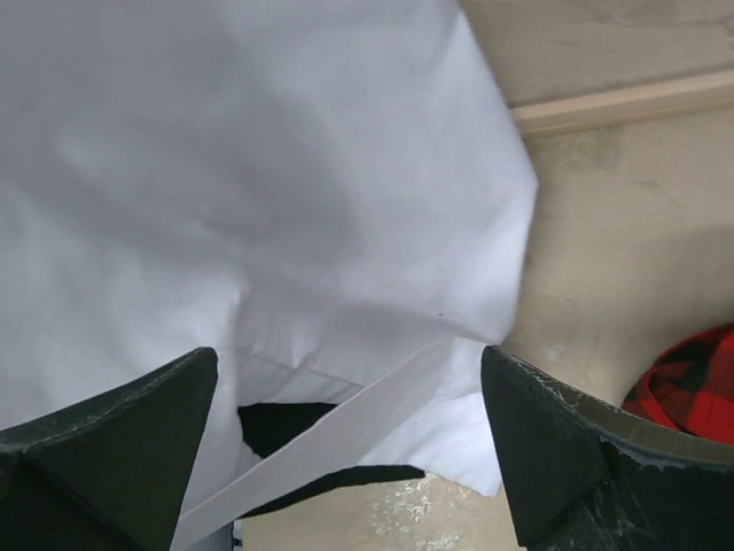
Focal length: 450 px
[request] Say which is more distant from the camera: the spot at (471, 285) or the spot at (78, 31).
[reply] The spot at (471, 285).
[request] Could you estimate how far the spot at (658, 90) is from the camera?
[reply] ~337 millimetres.
[request] The spot at (658, 90) from the spot at (266, 198), distance?
[reply] ~307 millimetres.
